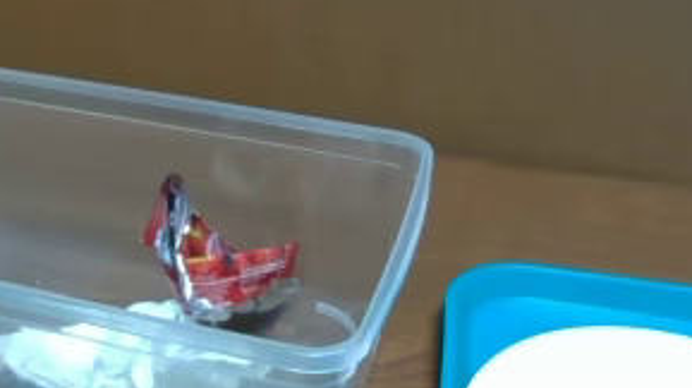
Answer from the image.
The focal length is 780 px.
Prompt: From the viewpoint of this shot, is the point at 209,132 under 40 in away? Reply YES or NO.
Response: YES

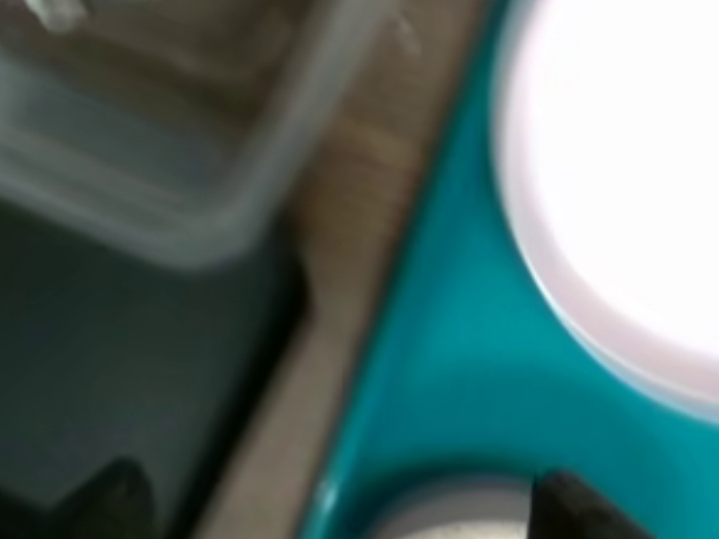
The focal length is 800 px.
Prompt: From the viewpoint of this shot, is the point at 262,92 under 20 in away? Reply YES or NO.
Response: YES

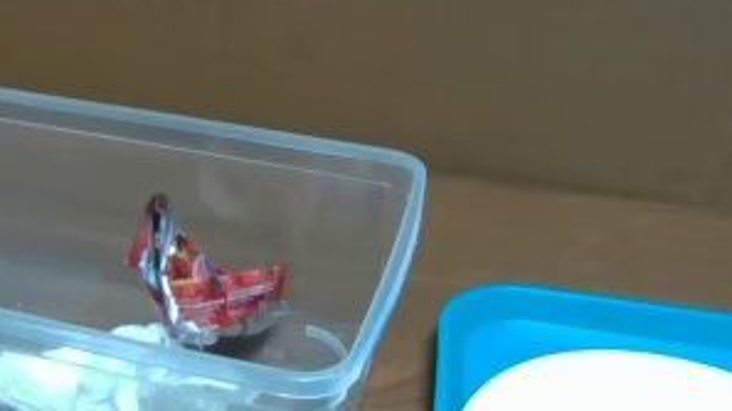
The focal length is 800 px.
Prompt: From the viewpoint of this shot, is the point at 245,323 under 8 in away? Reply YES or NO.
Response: NO

